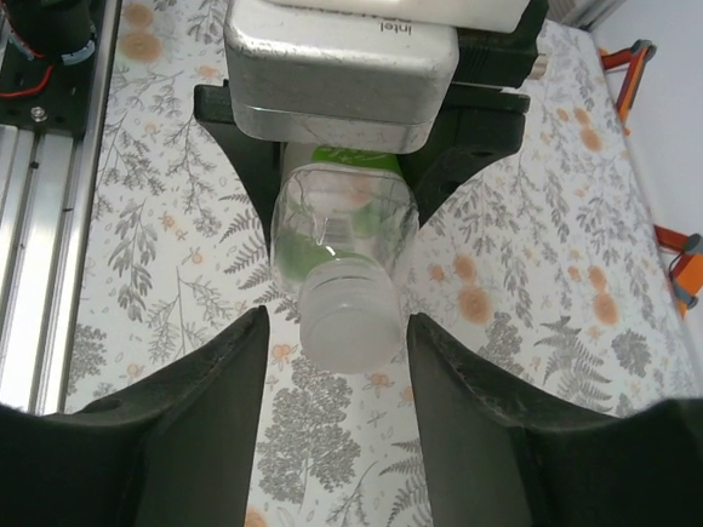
- farther from lens, the surface at 45,236 or the surface at 172,485: surface at 45,236
- the surface at 541,172 depth estimate (meters): 0.634
- distance from camera to the surface at 639,43 (meters): 0.764
- the surface at 652,284 camera range (meters): 0.642
- depth at the surface at 468,517 (meters): 0.083
